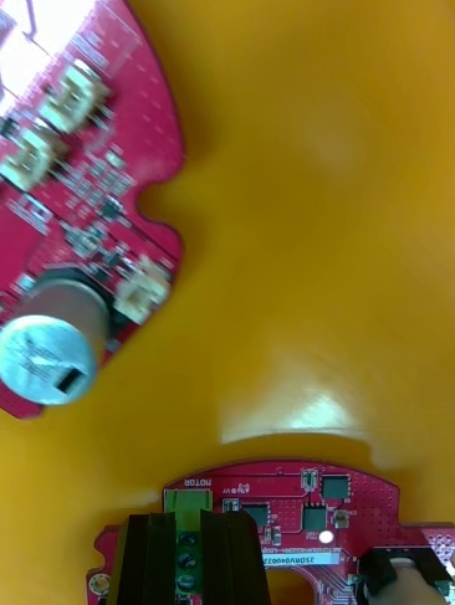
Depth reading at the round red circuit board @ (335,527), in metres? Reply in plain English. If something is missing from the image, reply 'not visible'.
Relative to the camera, the round red circuit board @ (335,527) sits at a depth of 0.115m.
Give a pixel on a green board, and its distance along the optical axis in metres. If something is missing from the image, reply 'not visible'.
not visible
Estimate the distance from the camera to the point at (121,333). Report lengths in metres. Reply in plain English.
The camera depth at the point at (121,333) is 0.088m.
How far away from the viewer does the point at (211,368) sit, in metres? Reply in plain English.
Seen from the camera, the point at (211,368) lies at a depth of 0.106m.
